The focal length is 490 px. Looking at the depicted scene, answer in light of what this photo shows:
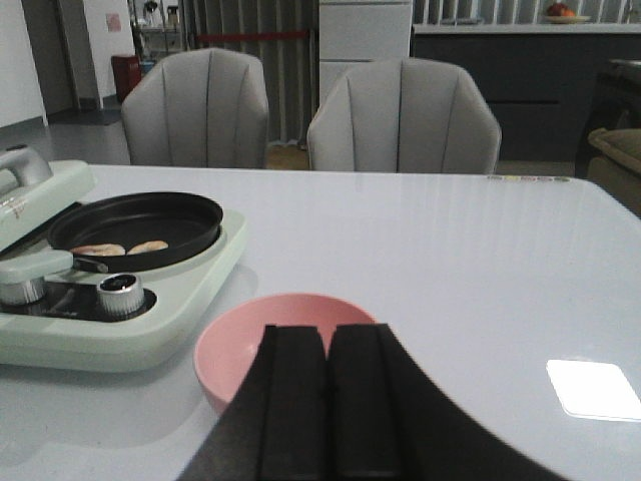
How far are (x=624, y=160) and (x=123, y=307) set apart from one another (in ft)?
4.798

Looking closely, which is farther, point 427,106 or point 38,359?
point 427,106

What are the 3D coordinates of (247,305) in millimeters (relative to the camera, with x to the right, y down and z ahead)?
(-55, 61, 393)

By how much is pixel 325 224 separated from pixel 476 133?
64.8cm

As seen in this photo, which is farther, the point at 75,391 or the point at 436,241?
the point at 436,241

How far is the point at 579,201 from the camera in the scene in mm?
775

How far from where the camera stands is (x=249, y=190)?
82.3 centimetres

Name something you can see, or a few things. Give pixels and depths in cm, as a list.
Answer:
- pink bowl (235, 347): 38.2 cm

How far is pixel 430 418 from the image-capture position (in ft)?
0.250

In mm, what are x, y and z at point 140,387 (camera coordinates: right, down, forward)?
(-140, 126, 394)

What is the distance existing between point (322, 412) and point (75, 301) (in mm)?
370

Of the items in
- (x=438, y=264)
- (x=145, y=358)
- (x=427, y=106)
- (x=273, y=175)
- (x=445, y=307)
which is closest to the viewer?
(x=145, y=358)

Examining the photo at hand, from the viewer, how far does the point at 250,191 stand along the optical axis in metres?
0.818

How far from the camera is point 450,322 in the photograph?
1.550 feet

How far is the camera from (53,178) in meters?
0.507

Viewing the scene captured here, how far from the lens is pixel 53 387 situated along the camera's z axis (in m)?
0.394

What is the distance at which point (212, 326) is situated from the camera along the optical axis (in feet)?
1.210

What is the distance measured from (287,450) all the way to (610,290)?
551 mm
